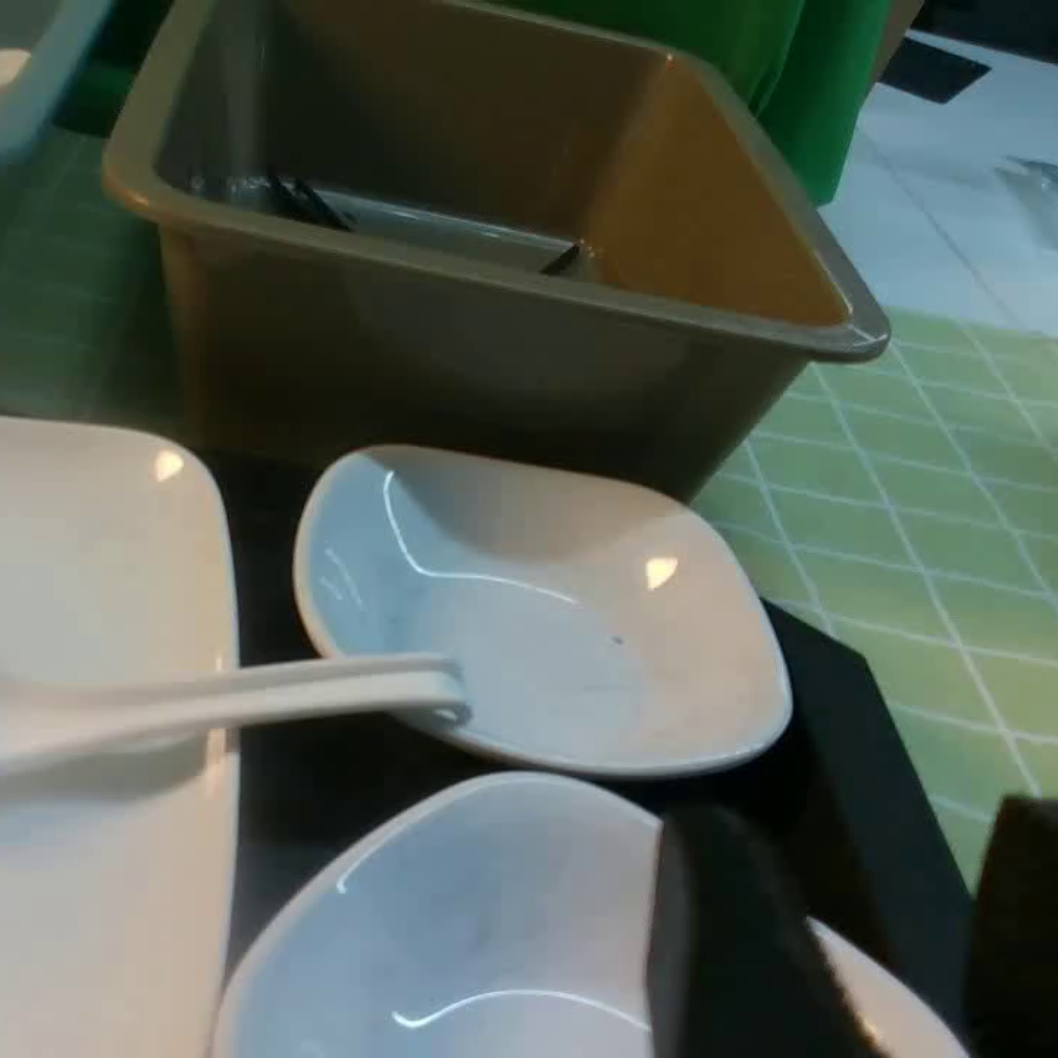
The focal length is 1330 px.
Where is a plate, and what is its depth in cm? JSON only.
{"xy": [532, 570], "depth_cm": 39.1}
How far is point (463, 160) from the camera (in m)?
0.637
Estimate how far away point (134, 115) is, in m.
0.411
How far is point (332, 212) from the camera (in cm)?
62.2
